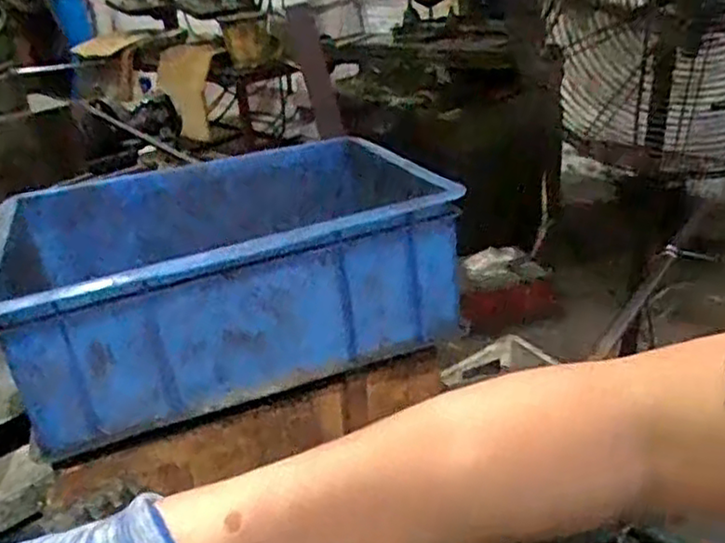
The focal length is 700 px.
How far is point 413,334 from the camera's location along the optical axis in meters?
0.631

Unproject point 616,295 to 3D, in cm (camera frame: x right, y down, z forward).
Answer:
(89.5, 8.4, 246.1)

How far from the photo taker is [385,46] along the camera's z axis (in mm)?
2566

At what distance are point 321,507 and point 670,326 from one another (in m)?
2.292

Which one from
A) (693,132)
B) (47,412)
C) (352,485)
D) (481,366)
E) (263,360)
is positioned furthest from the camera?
(693,132)

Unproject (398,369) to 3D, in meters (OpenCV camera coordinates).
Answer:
(0.034, 0.093, 0.658)

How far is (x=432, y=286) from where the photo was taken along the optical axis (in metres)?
0.627

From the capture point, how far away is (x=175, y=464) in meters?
0.597

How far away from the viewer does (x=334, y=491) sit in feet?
0.899

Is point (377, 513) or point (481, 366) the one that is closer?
point (377, 513)

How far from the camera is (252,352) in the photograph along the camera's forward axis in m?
0.584

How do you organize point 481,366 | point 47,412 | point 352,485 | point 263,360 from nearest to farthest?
point 352,485, point 47,412, point 263,360, point 481,366

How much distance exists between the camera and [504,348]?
877mm

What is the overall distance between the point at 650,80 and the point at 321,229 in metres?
1.632

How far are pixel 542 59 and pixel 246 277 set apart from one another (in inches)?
79.77

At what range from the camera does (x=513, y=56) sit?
98.59 inches

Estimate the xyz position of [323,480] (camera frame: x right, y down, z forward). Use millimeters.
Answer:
(-15, 82, 273)

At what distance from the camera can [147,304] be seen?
0.536 m

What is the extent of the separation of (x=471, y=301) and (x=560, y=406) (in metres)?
2.150

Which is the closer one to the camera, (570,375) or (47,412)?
(570,375)

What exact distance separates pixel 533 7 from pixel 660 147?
637 mm

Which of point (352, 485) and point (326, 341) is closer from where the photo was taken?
point (352, 485)

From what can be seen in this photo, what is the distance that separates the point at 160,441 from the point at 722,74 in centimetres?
188.5
